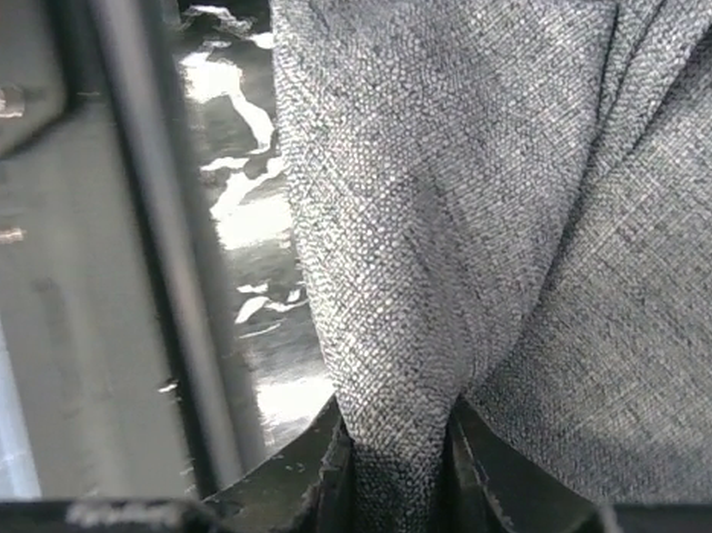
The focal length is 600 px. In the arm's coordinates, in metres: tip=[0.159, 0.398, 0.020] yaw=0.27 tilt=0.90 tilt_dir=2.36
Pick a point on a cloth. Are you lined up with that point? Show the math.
Cloth: pixel (592, 175)
Spot straight below the gripper: (422, 390)
Offset right in the picture: about 0.044 m
Offset up in the picture: about 0.052 m
Picture right, in the arm's axes = (cos(yaw), sin(yaw)) = (cos(0.27), sin(0.27)) = (0.964, 0.267)
Picture up, in the arm's axes = (-sin(yaw), cos(yaw)) = (-0.267, 0.964)
Move = offset right * picture right + offset up * picture up = 0.044 * (0.964, 0.267) + 0.052 * (-0.267, 0.964) = (0.029, 0.062) m
Target = tip + move = (0.159, 0.398) + (0.029, 0.062) = (0.188, 0.460) m
Distance to move = sqrt(0.029^2 + 0.062^2) = 0.068 m
Lined up (within 0.02 m)? 0.068 >= 0.02, so no
